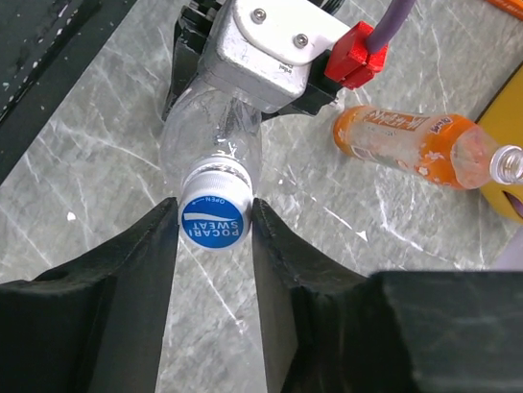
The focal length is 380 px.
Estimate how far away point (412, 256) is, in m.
0.577
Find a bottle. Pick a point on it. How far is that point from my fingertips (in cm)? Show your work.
Where the fingertips would meet: at (213, 208), depth ≈ 14.9 cm
Bottle: at (444, 148), depth ≈ 31.6 cm
Ahead = object depth - fingertip depth = 31.6 - 14.9 = 16.7 cm
Right of the fingertips ≈ 18.9 cm
Down from the fingertips ≈ -2.9 cm
Straight-line distance = √(ahead² + right² + down²) = √(16.7² + 18.9² + (-2.9)²) = 25.4 cm
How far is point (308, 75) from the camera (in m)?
0.156
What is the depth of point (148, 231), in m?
0.106
